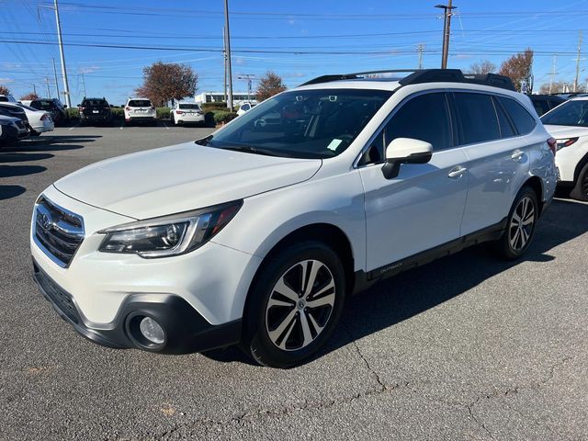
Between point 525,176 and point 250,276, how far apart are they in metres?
3.43

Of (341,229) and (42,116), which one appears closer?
(341,229)

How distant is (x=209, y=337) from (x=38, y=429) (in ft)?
3.10

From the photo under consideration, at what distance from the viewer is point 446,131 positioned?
13.1 feet

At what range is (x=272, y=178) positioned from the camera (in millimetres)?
2830

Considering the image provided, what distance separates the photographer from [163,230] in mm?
2482

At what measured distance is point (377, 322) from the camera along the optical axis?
367cm

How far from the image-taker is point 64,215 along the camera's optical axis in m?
2.77

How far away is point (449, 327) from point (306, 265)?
1.37 m

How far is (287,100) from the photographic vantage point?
4320mm

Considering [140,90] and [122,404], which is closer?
[122,404]

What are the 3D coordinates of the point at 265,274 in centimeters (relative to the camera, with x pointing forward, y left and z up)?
(271, 16, -30)

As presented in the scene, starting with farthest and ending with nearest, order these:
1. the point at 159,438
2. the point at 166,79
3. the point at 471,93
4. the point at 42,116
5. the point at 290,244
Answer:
the point at 166,79
the point at 42,116
the point at 471,93
the point at 290,244
the point at 159,438

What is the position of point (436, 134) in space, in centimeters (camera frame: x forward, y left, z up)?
(390, -115, 69)

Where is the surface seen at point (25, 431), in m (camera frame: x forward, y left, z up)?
(2.41, 1.34, -1.05)

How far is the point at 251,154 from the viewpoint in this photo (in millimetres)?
3432

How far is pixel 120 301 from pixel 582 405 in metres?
2.62

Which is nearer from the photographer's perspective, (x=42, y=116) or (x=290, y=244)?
(x=290, y=244)

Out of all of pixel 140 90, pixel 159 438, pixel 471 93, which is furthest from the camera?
pixel 140 90

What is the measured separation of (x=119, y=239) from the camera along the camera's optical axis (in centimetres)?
250

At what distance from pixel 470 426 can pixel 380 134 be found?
193 cm

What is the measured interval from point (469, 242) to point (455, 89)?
52.4 inches

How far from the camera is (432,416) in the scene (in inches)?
103
